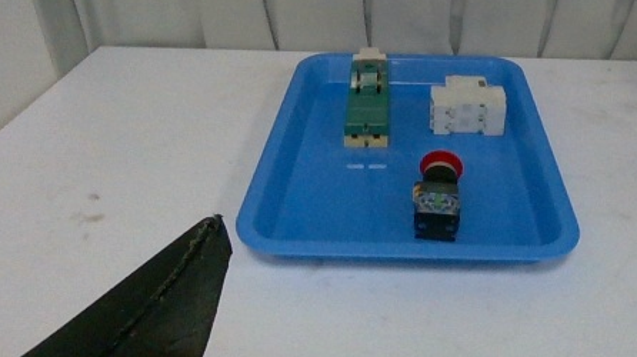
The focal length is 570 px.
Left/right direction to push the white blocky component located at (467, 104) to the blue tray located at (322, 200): left.
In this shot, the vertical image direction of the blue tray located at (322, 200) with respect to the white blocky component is down.
